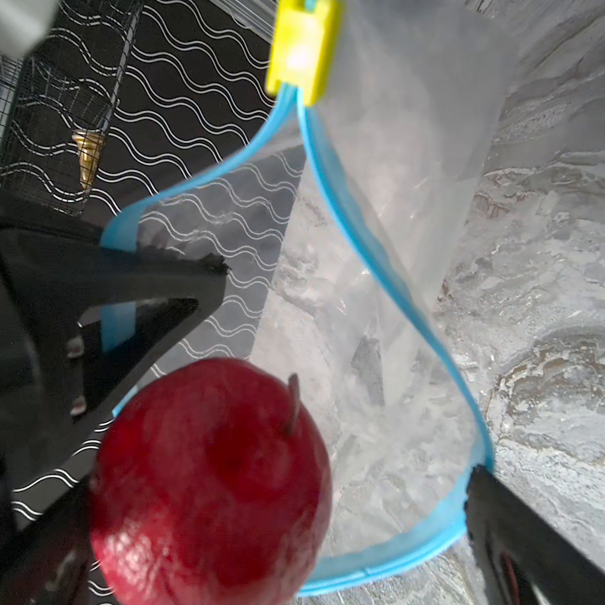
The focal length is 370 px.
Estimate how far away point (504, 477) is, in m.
0.259
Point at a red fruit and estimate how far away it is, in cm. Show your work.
Pixel: (211, 475)
Endpoints: (92, 491), (331, 491)
Size in pixels = 331 - 92 = 239 px
Real size ≈ 5.6 cm
Distance = focal length * real size / size in pixels = 370 * 5.6 / 239 = 8.7 cm
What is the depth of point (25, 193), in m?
0.460
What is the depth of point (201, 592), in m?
0.074
